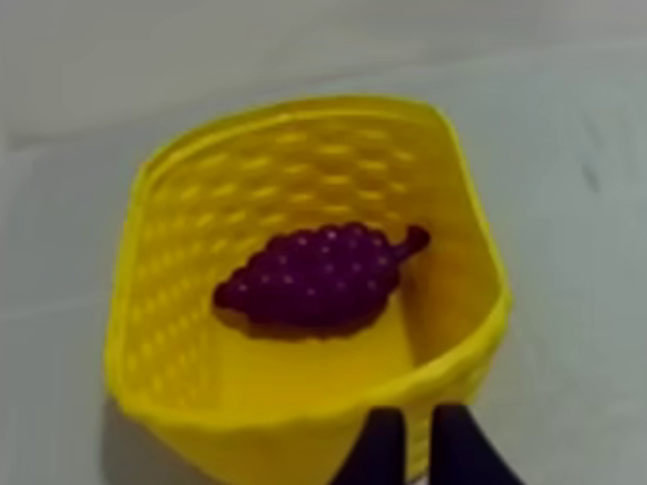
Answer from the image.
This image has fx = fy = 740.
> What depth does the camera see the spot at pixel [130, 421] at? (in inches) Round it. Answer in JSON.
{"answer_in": 18}
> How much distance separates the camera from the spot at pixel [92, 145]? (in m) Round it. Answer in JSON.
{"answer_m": 0.68}
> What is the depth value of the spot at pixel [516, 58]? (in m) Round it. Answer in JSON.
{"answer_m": 0.66}
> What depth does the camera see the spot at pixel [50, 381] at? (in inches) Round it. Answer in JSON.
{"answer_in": 19}
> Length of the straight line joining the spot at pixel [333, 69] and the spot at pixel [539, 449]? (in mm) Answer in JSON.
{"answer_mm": 425}
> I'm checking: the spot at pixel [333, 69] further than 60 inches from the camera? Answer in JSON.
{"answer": false}
